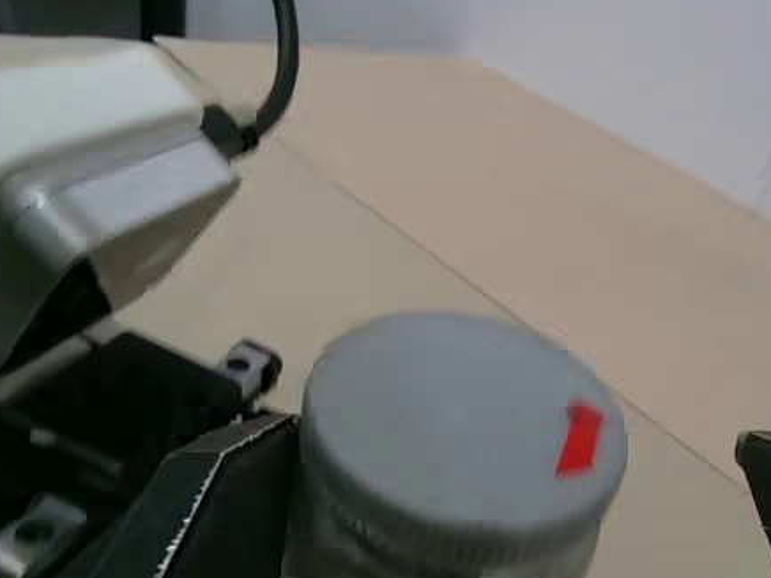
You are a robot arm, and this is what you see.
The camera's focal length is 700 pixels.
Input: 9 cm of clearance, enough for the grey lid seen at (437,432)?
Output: Yes.
